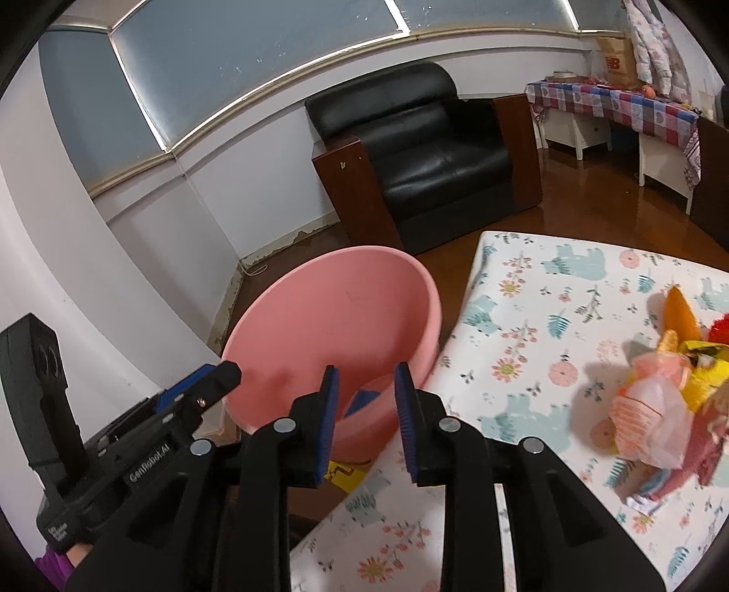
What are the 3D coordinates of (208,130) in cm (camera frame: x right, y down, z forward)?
(-90.2, -98.3, 120.4)

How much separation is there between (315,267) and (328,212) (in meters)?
1.501

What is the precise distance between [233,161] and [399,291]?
62.83 inches

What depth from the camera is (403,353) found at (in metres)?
0.387

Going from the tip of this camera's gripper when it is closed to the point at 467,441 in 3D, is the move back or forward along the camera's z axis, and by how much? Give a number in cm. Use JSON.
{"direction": "back", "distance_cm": 6.0}

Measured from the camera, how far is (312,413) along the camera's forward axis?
0.290 feet

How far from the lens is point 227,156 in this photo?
136.6cm

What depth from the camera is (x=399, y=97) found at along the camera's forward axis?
114.7cm

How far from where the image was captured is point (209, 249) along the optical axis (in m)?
1.456

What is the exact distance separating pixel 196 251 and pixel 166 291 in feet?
1.266

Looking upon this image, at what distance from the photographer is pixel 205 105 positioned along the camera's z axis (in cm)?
113.0

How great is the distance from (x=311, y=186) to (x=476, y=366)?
5.396 ft

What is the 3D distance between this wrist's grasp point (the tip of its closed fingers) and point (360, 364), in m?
0.288

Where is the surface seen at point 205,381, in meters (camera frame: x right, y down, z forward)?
(-0.095, 0.048, 0.143)

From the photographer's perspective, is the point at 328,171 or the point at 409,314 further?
the point at 328,171

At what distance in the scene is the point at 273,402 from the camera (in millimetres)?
283

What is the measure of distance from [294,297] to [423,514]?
0.274 meters

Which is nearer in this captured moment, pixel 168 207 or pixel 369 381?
pixel 369 381

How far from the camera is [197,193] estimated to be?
1.455 metres

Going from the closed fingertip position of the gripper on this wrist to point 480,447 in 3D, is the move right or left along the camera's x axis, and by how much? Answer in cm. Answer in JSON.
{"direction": "right", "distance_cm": 3.1}

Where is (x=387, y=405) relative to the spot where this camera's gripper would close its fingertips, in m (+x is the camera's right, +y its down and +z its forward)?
(0.012, 0.028, 0.037)

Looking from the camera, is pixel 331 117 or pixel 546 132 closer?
pixel 331 117

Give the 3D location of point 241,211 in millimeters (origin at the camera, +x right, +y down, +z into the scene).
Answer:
(-792, -568, 1604)

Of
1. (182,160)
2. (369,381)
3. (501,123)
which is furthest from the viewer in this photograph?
(182,160)

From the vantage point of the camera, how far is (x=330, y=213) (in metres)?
1.719

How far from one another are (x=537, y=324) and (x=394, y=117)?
1366mm

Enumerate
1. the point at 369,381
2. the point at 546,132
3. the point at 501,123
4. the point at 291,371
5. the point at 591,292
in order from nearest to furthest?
the point at 591,292
the point at 291,371
the point at 369,381
the point at 501,123
the point at 546,132
